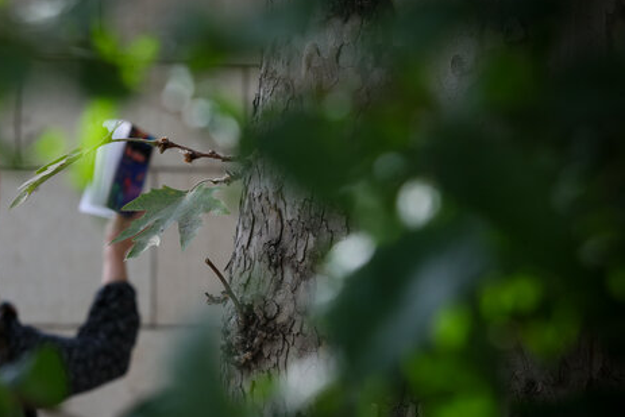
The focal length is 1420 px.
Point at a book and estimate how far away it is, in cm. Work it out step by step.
Position in the image: (118, 172)
Edges: (99, 216), (137, 127)
Apparent span = √((137 - 99)² + (216 - 127)²) = 97 px
Actual span ≈ 15.9 cm
Depth = focal length × actual span / apparent span = 1420 × 15.9 / 97 = 232.8 cm
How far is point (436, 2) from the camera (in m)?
1.258
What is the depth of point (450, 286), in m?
1.211
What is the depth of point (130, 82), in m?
1.271
